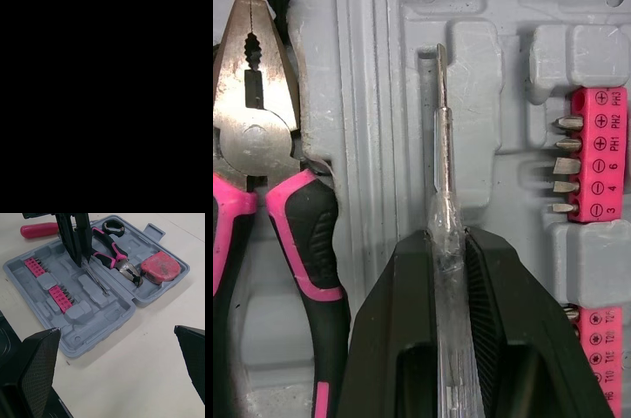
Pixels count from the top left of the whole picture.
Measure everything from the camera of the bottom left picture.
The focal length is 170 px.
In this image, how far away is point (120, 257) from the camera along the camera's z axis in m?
0.29

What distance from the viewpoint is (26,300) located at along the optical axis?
0.25 metres

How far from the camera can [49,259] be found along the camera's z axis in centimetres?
29.8

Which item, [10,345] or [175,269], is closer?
[175,269]

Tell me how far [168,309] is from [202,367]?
0.20m

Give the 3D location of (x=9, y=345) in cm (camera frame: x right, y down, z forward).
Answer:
(-21.9, 7.1, 39.6)

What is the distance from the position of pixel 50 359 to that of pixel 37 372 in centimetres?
1.7

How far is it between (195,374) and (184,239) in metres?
0.37

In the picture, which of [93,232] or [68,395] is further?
[93,232]

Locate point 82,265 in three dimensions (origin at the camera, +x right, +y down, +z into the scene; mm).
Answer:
(-33, -82, 277)

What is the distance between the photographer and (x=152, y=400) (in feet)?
0.66

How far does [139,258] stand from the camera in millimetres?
298

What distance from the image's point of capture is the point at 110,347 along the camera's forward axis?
233 mm

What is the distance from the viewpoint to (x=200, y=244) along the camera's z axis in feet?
1.18

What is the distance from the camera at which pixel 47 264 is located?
0.29 metres

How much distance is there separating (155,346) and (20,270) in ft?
0.83

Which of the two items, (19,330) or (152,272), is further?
(152,272)
